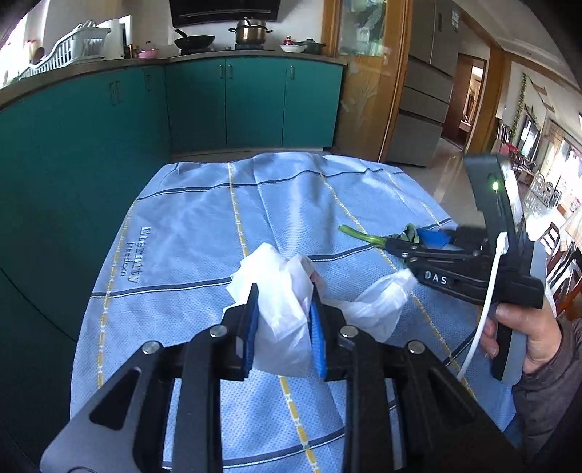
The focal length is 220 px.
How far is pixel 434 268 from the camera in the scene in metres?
0.139

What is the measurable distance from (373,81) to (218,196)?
1.333 metres

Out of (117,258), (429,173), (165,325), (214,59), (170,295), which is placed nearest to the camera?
(165,325)

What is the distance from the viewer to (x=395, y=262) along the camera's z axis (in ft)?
0.796

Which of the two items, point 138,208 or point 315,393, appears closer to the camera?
point 315,393

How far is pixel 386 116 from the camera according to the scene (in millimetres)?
1032

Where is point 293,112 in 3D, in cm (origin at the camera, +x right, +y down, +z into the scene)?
(7.9, -90.5, 149.0)

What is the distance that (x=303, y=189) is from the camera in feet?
1.072

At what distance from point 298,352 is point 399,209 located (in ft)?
1.012

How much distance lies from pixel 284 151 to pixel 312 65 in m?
0.715

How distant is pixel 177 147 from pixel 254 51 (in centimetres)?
90.0

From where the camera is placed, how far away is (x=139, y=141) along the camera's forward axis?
0.891m

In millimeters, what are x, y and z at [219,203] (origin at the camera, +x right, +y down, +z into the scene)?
(-86, -42, 300)

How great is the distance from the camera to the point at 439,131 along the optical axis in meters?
1.555

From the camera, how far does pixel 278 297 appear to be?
10.6cm

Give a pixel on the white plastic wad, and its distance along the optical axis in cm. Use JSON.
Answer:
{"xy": [280, 277], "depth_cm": 11.2}

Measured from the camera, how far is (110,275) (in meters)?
0.194

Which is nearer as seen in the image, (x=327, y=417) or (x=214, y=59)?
(x=327, y=417)
